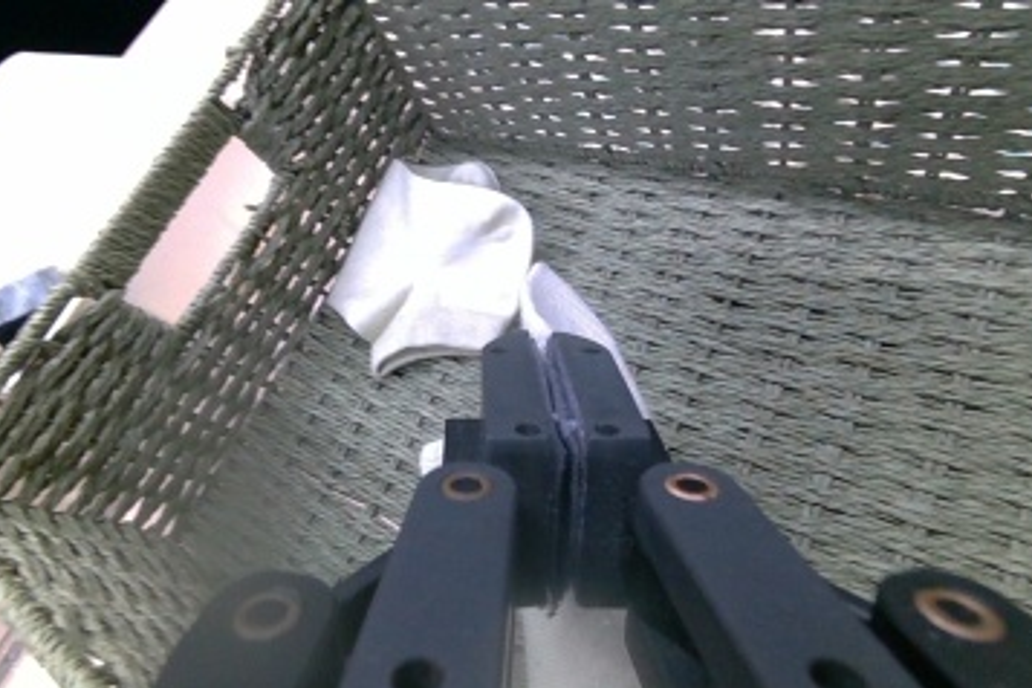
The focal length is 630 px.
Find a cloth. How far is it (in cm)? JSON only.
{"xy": [423, 296], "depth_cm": 28.0}
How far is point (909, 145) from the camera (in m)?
0.211
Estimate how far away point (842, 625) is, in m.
0.051
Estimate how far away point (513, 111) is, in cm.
30.1
